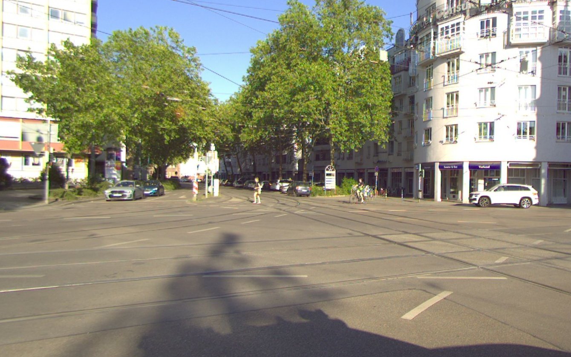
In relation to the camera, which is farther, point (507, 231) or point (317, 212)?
point (317, 212)

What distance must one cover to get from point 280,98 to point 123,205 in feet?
81.4

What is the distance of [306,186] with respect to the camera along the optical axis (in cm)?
4443

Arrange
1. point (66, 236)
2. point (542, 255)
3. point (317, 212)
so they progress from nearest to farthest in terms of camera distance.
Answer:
point (542, 255), point (66, 236), point (317, 212)

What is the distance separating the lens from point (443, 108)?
35942 mm

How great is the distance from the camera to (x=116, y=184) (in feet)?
101

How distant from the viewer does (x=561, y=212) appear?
732 inches

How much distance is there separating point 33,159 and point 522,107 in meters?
56.0

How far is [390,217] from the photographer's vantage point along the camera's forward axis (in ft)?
50.8

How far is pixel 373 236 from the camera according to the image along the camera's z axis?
34.4 ft

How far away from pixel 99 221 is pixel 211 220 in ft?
10.9

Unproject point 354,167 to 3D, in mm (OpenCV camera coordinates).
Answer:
(10911, -1689, 65243)

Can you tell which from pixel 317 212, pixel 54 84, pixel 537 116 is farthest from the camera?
pixel 537 116

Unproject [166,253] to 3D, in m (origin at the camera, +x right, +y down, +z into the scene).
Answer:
(-2.27, 1.39, 8.47)

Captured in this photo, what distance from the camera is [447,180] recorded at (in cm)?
3972

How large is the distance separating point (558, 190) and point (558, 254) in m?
32.7

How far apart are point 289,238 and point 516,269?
511cm

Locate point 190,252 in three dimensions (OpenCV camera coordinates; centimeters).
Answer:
(-179, 137, 835)

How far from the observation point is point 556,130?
3107 cm

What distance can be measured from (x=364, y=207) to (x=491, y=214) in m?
5.89

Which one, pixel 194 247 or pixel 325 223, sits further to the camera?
pixel 325 223

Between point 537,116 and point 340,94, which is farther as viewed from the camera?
point 340,94

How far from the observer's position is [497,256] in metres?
7.81
